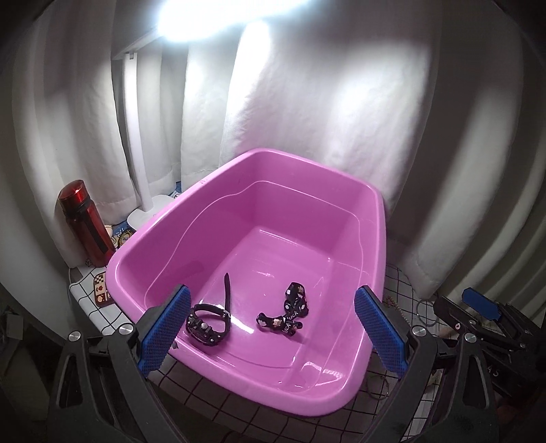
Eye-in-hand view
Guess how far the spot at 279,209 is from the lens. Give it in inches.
17.1in

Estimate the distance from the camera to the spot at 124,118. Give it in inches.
11.3in

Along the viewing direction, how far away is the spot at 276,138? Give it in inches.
14.9in

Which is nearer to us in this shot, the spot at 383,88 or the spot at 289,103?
the spot at 383,88

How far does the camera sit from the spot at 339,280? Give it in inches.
12.7in

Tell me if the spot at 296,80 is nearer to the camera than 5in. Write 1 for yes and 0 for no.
0

